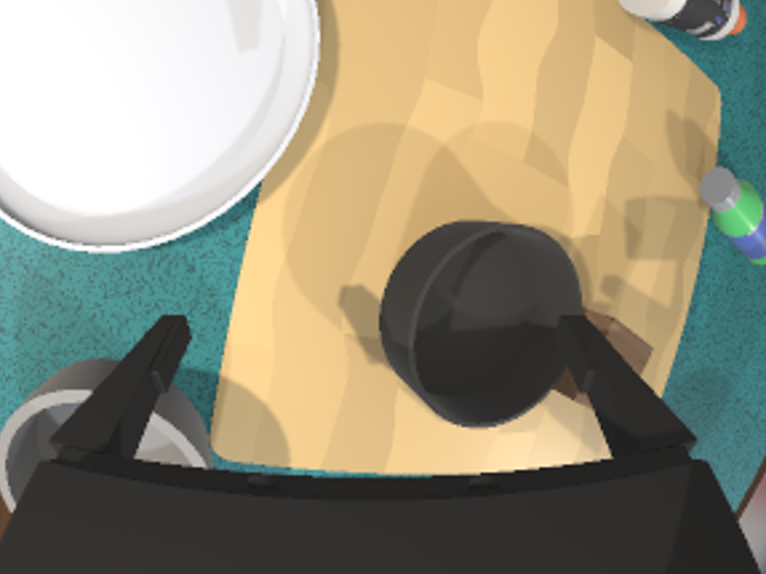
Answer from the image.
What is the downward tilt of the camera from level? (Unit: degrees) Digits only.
67

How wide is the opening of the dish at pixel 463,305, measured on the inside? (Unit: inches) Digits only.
3.5

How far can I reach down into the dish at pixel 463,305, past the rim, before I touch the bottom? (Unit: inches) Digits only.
1.3

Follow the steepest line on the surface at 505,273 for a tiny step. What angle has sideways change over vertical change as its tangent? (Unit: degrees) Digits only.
90

